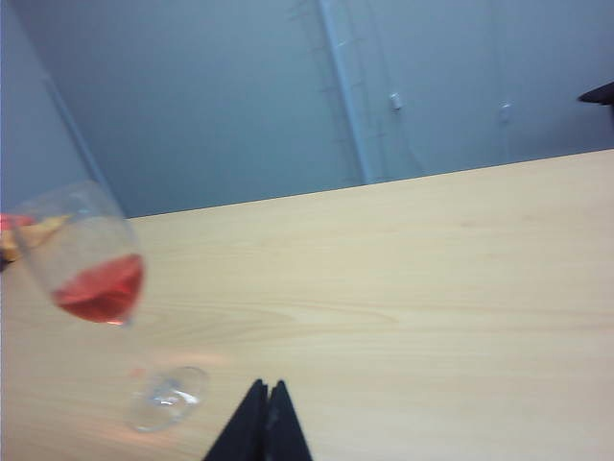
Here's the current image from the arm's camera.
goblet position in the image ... (x=101, y=279)
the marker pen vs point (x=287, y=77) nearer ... Not in frame
